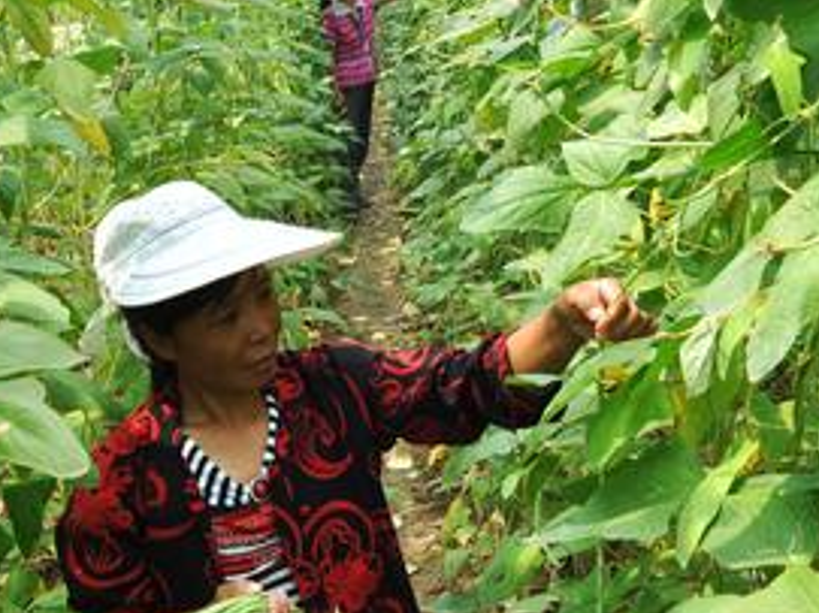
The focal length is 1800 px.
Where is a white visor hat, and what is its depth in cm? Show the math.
Position in the image: (188, 243)
Edges: (92, 252), (336, 234)
Size in pixels = sqrt((336 - 92)**2 + (252 - 234)**2) = 245 px
Physical size ~ 26.2 cm
Depth = focal length * physical size / size in pixels = 1800 * 26.2 / 245 = 192.5 cm
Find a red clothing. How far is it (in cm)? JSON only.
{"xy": [312, 523], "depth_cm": 202.1}
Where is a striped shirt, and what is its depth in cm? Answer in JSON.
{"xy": [270, 575], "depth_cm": 200.5}
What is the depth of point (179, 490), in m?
1.971
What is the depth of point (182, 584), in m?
1.994
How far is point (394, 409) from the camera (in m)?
2.092
